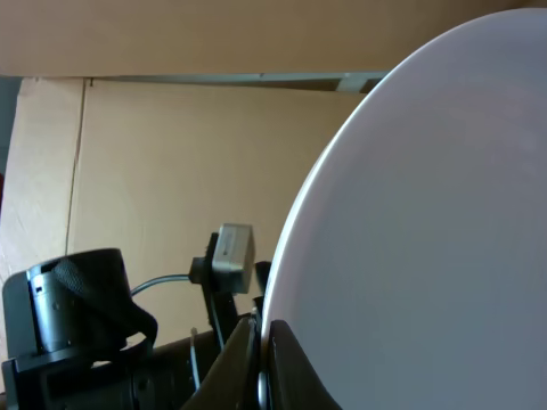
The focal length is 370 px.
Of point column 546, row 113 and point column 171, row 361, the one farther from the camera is point column 171, row 361.
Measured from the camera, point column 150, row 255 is 70.1 cm away.
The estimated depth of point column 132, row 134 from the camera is 70.6 cm.
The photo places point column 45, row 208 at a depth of 68.2 cm.
